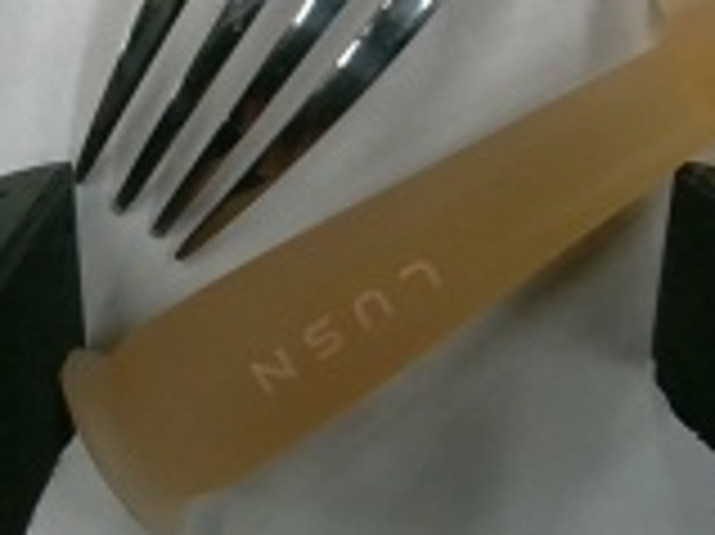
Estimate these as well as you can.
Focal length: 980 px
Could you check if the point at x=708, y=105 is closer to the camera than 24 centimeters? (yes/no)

Yes

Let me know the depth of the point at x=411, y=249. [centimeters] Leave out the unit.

9.1

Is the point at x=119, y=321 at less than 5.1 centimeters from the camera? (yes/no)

No

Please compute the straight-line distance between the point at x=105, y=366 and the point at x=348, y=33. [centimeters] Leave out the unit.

3.7

